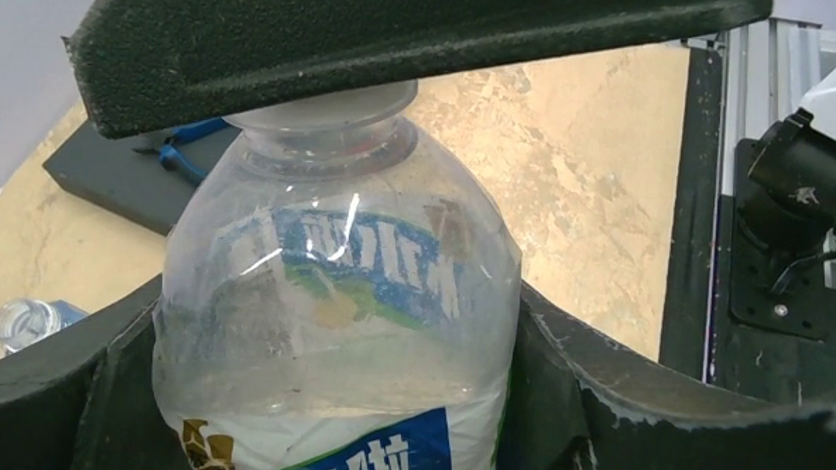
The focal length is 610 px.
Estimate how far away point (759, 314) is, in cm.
49.8
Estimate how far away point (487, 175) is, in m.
0.625
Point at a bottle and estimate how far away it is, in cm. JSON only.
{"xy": [336, 311], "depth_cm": 9.1}
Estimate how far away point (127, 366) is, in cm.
8.8
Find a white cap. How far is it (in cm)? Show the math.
Pixel: (357, 106)
Endpoints: (241, 127), (414, 97)
Apparent size = √((414 − 241)² + (127 − 97)²) = 176 px
Physical size ≈ 2.7 cm
Depth = focal length × physical size ÷ apparent size = 610 × 2.7 ÷ 176 = 9.4 cm
